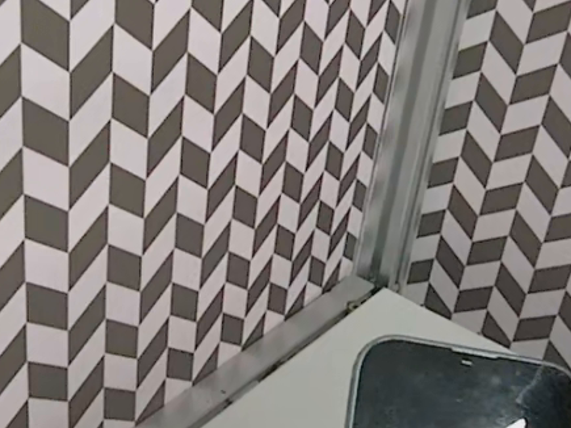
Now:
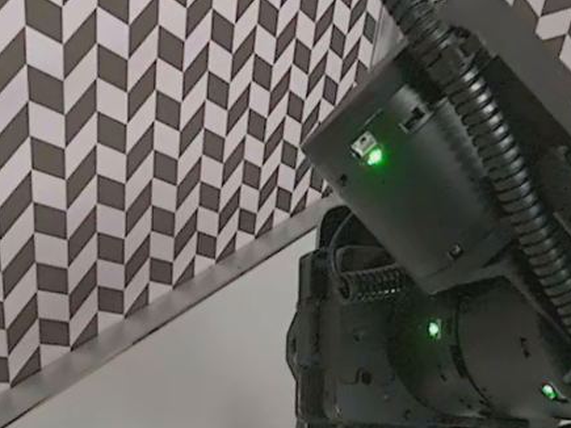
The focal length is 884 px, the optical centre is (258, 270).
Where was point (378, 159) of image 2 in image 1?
moved
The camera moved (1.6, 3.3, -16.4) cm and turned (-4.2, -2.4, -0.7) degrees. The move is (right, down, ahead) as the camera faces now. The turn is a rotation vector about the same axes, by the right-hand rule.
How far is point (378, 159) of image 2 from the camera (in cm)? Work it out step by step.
Match in image 1: it moved, so can't triangulate
Estimated depth ≈ 25.1 cm
